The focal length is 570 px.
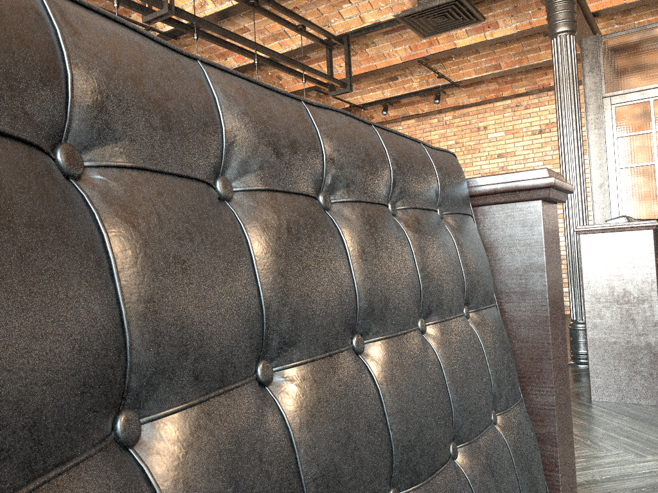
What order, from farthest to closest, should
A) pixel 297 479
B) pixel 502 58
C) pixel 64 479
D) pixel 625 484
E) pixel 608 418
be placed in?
pixel 502 58 > pixel 608 418 > pixel 625 484 > pixel 297 479 > pixel 64 479

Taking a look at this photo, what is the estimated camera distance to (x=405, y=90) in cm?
854

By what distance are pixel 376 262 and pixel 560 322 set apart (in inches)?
24.0

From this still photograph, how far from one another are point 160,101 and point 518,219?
2.67 ft

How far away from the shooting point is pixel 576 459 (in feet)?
8.87

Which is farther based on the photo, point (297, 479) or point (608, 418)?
point (608, 418)

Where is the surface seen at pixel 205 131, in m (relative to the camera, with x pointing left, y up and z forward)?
(0.11, 0.10, 0.50)

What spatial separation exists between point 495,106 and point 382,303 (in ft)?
31.2

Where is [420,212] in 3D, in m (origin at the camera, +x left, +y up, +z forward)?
(-0.14, 0.05, 0.88)

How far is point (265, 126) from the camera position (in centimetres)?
58

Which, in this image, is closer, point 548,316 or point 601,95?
point 548,316

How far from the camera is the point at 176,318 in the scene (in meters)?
0.40

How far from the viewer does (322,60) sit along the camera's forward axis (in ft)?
24.4

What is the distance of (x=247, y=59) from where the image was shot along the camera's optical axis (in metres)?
6.90

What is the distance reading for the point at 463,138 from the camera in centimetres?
979

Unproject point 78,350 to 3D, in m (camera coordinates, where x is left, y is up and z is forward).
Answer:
(0.13, -0.06, 0.30)

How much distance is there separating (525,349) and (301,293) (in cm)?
68

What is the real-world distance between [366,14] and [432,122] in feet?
14.5

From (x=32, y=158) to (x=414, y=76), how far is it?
27.6ft

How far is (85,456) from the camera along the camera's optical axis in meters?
0.29

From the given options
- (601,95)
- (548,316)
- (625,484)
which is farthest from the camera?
(601,95)

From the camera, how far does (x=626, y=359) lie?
362 centimetres

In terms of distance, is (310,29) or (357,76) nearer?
(310,29)
